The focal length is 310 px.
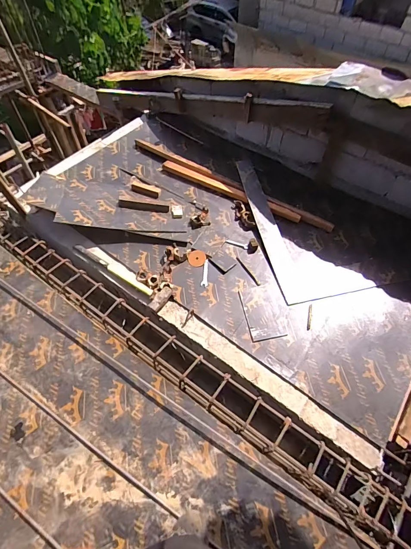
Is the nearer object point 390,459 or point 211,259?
point 390,459

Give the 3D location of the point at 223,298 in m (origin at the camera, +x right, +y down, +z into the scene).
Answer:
(0.098, 0.128, 1.672)

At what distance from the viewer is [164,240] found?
1871 millimetres

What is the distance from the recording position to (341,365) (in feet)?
4.899

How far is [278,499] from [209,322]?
77.8 cm

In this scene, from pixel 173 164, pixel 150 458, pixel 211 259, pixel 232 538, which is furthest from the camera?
pixel 173 164

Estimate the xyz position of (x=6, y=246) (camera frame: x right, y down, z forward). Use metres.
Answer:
(-1.165, -0.165, 1.824)

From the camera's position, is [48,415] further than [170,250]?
No

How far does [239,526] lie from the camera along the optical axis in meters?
1.130

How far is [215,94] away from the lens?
228.1cm

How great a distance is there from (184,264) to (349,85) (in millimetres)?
1329

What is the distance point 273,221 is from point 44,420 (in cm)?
159.6

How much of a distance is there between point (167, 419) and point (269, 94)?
204.3 centimetres

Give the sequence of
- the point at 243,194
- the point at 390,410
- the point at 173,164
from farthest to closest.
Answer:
the point at 173,164 > the point at 243,194 > the point at 390,410

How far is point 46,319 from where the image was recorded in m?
1.572

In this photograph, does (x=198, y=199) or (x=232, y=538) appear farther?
(x=198, y=199)

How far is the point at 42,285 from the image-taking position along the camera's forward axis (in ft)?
5.529

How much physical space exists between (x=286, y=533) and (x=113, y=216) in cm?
172.2

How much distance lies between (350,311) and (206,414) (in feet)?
3.045

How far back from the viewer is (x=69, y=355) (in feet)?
4.845

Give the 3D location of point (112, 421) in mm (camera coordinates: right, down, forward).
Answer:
(-396, 624, 1326)

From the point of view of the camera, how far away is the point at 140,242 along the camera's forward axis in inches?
74.18

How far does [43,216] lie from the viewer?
184.4 centimetres
